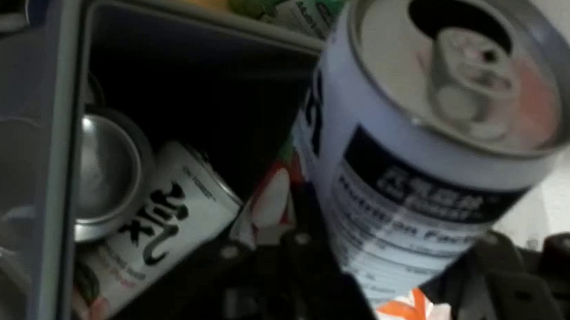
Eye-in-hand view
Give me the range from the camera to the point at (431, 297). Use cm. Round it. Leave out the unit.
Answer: 14
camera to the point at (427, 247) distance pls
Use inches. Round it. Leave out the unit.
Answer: 5
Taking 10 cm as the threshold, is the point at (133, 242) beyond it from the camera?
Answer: Yep
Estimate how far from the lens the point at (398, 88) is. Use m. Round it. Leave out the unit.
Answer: 0.10
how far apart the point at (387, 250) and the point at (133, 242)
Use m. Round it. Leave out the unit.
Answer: 0.15
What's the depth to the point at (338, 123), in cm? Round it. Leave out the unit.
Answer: 12
